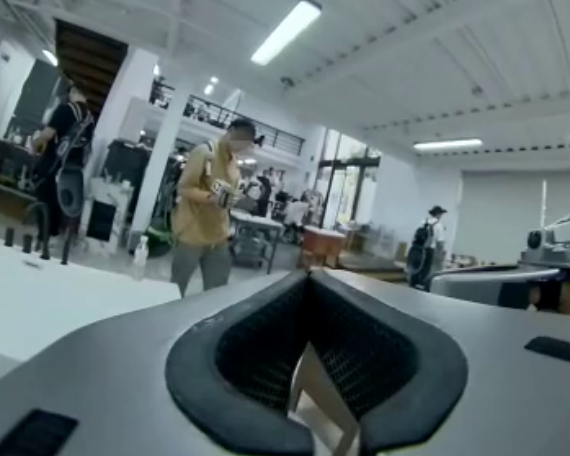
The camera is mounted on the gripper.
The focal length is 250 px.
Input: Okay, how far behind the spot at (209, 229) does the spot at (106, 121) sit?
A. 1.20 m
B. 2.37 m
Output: A
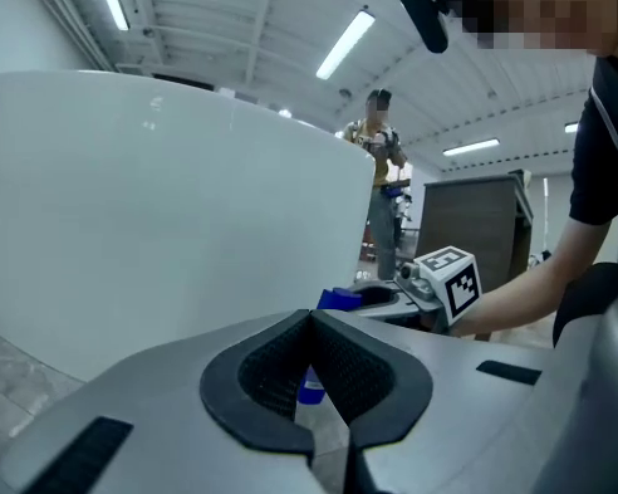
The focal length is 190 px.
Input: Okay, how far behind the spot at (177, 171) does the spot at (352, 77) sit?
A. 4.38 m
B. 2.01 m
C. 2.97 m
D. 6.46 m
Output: B
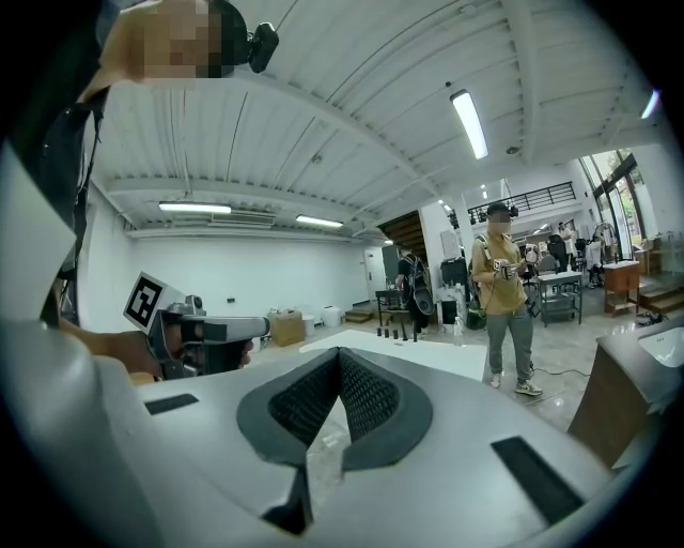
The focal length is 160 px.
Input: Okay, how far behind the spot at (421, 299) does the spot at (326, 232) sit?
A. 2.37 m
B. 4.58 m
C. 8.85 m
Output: A
